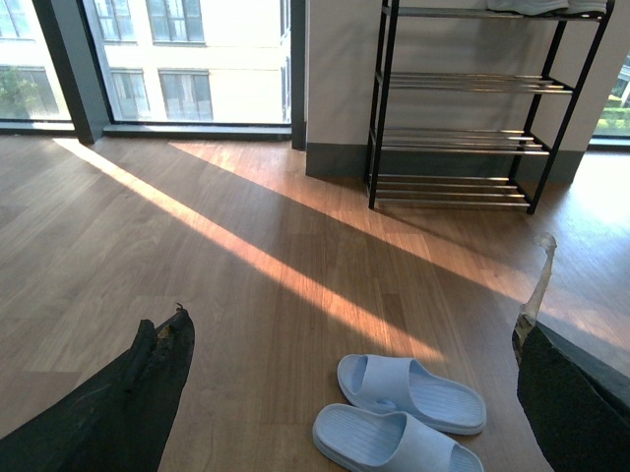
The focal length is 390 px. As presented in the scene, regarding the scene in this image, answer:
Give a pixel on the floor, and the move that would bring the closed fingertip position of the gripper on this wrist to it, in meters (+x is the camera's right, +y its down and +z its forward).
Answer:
(246, 324), offset (-0.142, 0.144, 0.670)

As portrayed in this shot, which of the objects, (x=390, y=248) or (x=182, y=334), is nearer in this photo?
(x=182, y=334)

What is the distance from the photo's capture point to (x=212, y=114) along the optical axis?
1732 mm

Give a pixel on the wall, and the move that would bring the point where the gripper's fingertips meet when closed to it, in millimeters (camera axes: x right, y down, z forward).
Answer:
[340,80], offset (69, -509, 1082)

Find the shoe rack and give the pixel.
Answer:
(458, 138)

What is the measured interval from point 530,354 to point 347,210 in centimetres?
106.3

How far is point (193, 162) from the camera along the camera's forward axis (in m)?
1.45

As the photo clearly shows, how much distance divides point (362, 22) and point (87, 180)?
3.353ft

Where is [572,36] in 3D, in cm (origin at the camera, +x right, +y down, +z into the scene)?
(72.1, -57.2, 108.8)

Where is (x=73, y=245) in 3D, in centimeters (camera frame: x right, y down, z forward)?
(-62.1, 1.1, 100.3)

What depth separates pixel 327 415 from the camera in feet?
1.93

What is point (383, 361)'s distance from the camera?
2.129 ft

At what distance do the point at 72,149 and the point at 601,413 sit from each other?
187.5cm

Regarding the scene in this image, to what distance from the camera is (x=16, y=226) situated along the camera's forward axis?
1079 millimetres

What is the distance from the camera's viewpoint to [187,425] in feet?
1.98

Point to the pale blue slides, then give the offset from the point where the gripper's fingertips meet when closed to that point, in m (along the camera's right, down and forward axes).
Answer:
(412, 391), offset (0.149, 0.220, 0.525)

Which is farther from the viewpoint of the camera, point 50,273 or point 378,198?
point 378,198

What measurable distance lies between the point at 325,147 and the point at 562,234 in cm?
73.5

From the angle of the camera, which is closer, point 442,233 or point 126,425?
point 126,425

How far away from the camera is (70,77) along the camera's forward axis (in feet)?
4.96

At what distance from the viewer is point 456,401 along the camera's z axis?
61.5 cm
